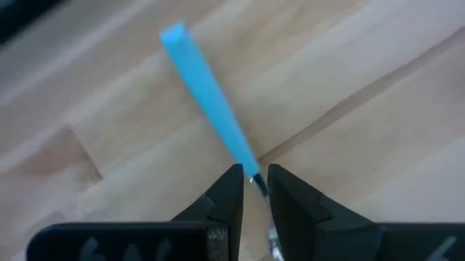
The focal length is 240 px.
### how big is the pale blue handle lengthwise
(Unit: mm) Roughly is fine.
Around 96 mm.

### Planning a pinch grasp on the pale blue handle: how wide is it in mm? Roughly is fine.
Around 14 mm.

